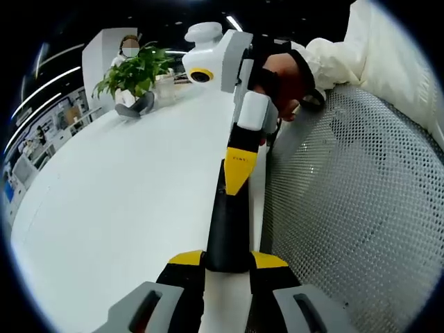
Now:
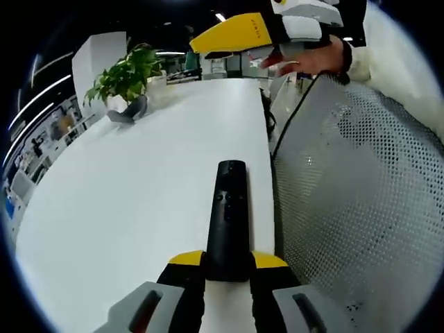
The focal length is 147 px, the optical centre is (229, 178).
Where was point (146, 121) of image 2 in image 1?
[153, 117]
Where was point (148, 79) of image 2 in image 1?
[157, 77]
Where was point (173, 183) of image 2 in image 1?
[174, 175]
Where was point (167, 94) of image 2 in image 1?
[174, 93]
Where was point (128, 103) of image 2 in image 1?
[136, 98]
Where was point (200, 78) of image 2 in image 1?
[207, 79]
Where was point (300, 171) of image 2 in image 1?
[294, 170]
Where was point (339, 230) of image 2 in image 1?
[328, 227]
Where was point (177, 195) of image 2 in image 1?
[177, 186]
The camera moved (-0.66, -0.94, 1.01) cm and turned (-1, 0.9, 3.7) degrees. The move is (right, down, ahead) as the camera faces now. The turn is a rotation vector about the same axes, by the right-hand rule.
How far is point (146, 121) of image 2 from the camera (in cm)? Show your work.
Match in image 1: (153, 117)
Lens distortion: too large to triangulate
Estimated depth ≈ 40.2 cm
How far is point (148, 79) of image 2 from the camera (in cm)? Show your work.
Match in image 1: (157, 77)
Lens distortion: too large to triangulate
Estimated depth ≈ 40.8 cm
